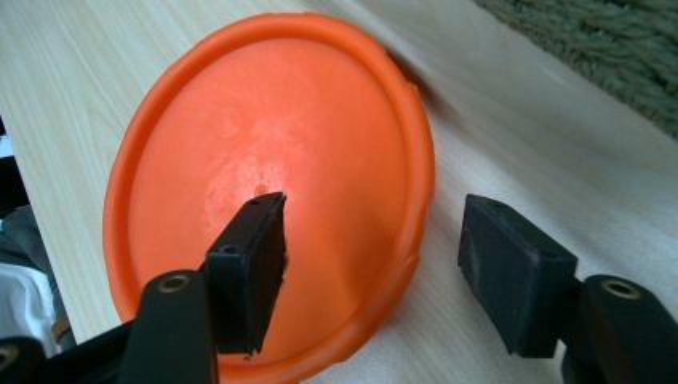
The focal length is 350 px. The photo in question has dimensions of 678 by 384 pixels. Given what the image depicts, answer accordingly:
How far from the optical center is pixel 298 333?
0.12 m

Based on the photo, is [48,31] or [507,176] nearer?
[507,176]

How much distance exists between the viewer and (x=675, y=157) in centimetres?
10.2

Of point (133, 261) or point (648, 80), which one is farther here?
point (133, 261)

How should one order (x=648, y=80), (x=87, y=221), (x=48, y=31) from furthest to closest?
(x=48, y=31) → (x=87, y=221) → (x=648, y=80)

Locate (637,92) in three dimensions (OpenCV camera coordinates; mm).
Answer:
(87, -29, 101)

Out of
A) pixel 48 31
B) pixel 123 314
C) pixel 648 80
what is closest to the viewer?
pixel 648 80

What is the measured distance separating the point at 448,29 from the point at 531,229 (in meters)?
0.10

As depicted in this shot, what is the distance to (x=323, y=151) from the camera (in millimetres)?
137

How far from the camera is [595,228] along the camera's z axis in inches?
4.17

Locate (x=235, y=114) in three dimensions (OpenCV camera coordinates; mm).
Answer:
(-46, -35, 155)

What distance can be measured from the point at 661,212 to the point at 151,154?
0.644 feet

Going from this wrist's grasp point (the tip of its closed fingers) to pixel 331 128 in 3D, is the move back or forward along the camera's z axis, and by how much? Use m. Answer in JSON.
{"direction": "forward", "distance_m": 0.024}

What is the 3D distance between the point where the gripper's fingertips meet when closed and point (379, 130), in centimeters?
3.2

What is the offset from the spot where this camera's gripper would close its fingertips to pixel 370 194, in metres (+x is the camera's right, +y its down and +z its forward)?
(0.002, -0.006, 0.012)

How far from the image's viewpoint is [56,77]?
242mm

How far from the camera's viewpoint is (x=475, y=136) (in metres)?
0.12

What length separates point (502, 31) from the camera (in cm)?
12.9

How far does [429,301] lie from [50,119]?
268mm

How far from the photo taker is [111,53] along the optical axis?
223mm

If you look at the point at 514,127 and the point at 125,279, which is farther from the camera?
the point at 125,279

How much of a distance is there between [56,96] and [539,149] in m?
0.29

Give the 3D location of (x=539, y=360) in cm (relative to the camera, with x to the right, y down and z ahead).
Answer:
(5.5, 4.7, 9.5)

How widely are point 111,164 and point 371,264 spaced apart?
0.17 meters

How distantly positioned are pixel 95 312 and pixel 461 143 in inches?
7.76

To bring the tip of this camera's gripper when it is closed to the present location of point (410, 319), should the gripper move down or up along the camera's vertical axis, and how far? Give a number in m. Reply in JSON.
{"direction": "down", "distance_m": 0.038}

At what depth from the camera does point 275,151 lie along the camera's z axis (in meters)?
0.15
